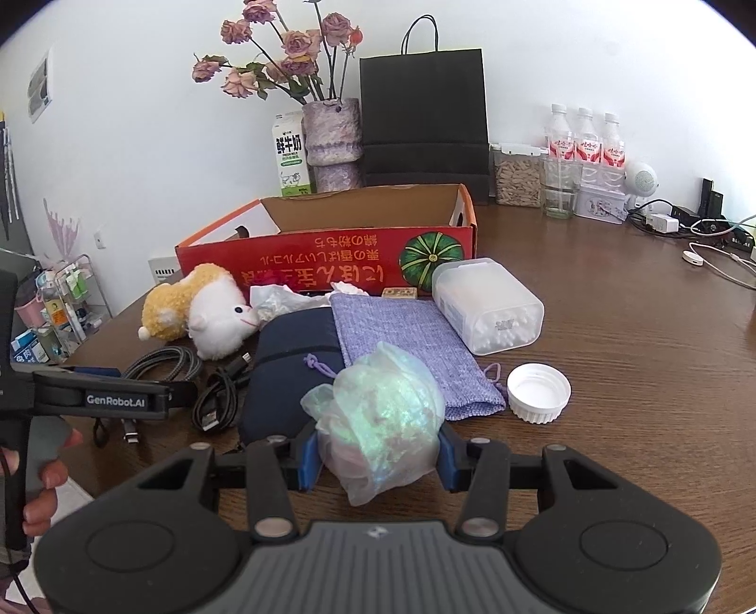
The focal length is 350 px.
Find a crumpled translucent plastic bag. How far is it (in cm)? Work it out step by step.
Position in the image: (378, 411)
Edge pixels: (322, 460), (437, 386)
Apparent span = sqrt((437 - 322)**2 + (460 - 386)**2) = 137 px
Physical span ~ 4.9 cm
Depth = focal length * physical span / apparent span = 350 * 4.9 / 137 = 12.5 cm
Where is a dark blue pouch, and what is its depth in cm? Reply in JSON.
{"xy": [288, 359], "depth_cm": 22.3}
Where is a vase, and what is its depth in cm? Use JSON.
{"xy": [331, 142], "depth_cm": 64.9}
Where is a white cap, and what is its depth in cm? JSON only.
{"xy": [539, 392], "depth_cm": 19.9}
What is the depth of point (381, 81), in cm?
56.5
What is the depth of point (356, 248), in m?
0.316
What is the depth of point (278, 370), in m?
0.216
